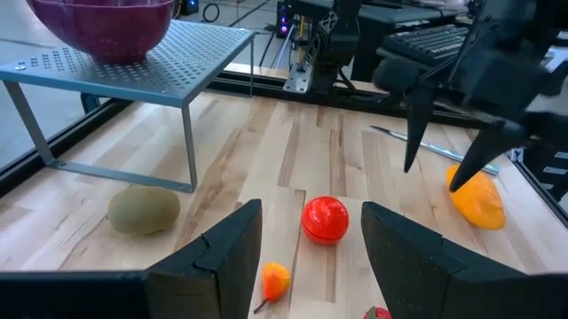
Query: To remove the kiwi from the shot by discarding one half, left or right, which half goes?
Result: left
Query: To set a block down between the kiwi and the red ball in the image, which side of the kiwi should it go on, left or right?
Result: right
